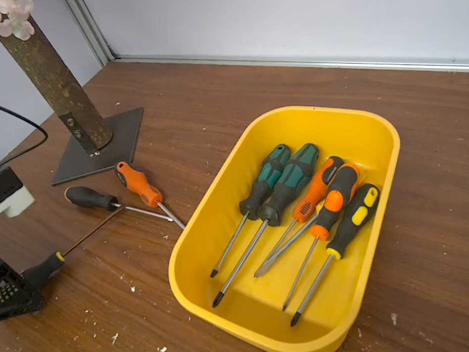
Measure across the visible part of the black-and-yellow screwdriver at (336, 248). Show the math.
Real size ≈ 15.6 cm
Edges: (290, 325), (375, 186)
Size in pixels = √((375 − 290)² + (325 − 186)²) = 163 px
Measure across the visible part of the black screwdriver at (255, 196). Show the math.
Real size ≈ 17.0 cm
Edges: (212, 277), (284, 144)
Size in pixels = √((284 − 212)² + (277 − 144)²) = 151 px
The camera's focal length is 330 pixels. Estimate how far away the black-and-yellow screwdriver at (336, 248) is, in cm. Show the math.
Distance from the camera = focal length × real size ÷ size in pixels = 330 × 15.6 ÷ 163 = 31.6 cm
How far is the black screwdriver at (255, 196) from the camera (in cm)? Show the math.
Distance from the camera = focal length × real size ÷ size in pixels = 330 × 17.0 ÷ 151 = 37.2 cm
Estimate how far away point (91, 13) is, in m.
0.773
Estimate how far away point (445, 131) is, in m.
0.398
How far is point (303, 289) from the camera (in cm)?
32.1
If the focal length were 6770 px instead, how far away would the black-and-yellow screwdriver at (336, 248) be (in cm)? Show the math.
Distance from the camera = focal length × real size ÷ size in pixels = 6770 × 15.6 ÷ 163 = 647.9 cm
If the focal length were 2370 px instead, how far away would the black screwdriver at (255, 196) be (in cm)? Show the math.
Distance from the camera = focal length × real size ÷ size in pixels = 2370 × 17.0 ÷ 151 = 266.8 cm
